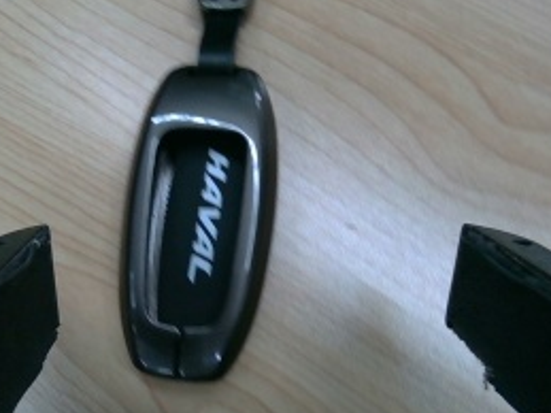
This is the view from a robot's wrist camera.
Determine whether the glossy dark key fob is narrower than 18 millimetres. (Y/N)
N
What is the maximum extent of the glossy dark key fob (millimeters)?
87 millimetres
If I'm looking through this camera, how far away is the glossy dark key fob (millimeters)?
129 millimetres
